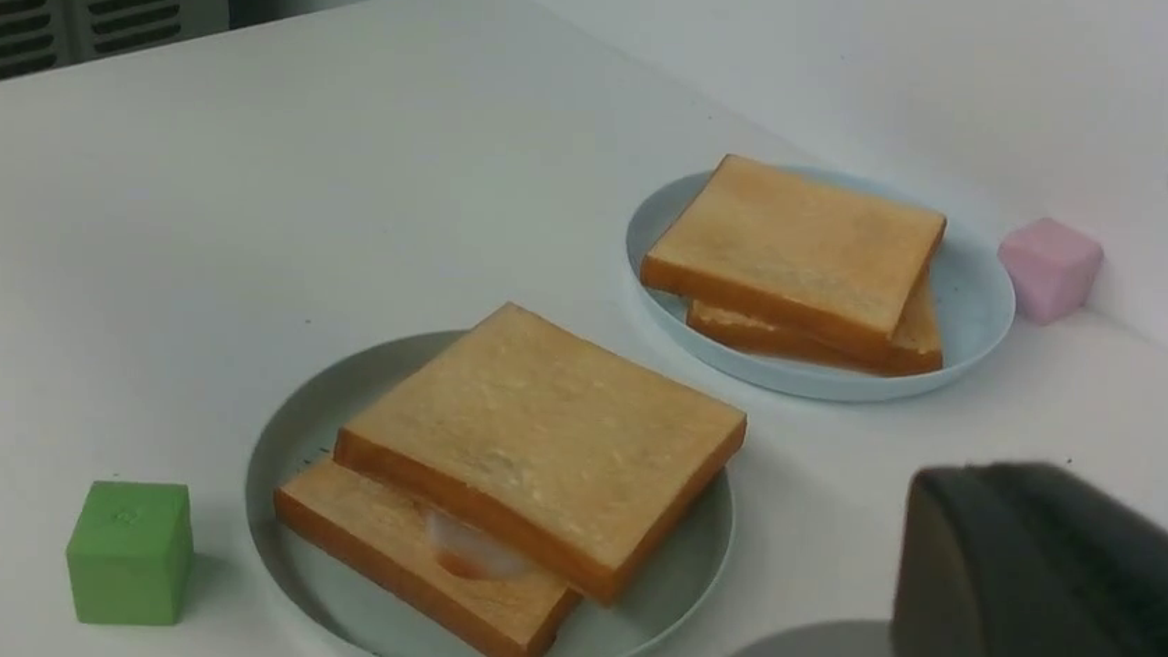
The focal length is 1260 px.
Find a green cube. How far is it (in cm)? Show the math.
Position in the image: (131, 553)
Edge pixels: (129, 481), (129, 625)
Apparent size = 625 - 481 = 144 px
True size ≈ 4.9 cm
Depth = focal length · true size / apparent size = 1260 · 4.9 / 144 = 42.9 cm
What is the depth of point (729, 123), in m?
0.781
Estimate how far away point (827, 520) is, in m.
0.499
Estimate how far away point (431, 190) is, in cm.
70.7
